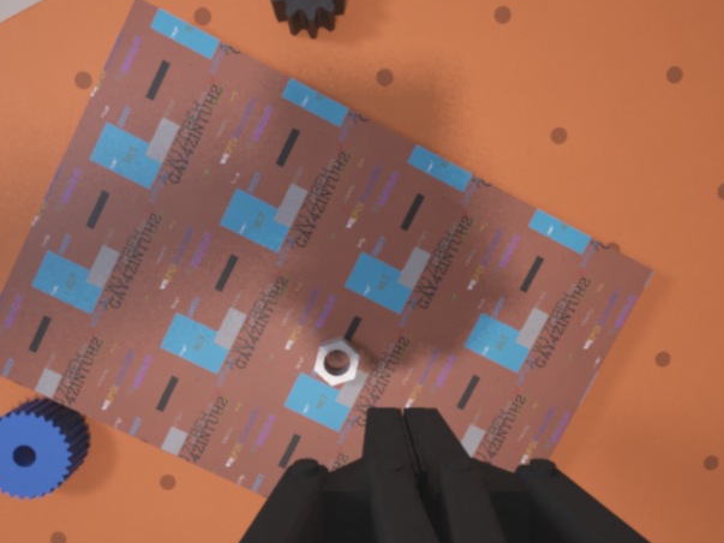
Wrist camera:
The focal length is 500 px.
From this vantage point, how far off is the spot at 261,49? Answer in a sentence.
Answer: The range from the camera to the spot at 261,49 is 8 inches.
Find the distance between the spot at 289,126 and the book at 282,256. Answer in a sentence.
Answer: The segment joining the spot at 289,126 and the book at 282,256 has a length of 2 inches.
does the camera sit more than 20 inches from the nut at 336,374
Answer: nope
Is the gear at 49,442 more than 10 inches from where the picture was taken?
Answer: nope
The spot at 289,126 or the spot at 223,535, which one's closer? Answer in a sentence.
Answer: Between the spot at 223,535 and the spot at 289,126, the one that comes first in depth is the spot at 289,126.
Measure the spot at 710,126 to the nut at 336,374, straight line. Answer in a sentence.
Answer: The direct distance between the spot at 710,126 and the nut at 336,374 works out to 8 inches.
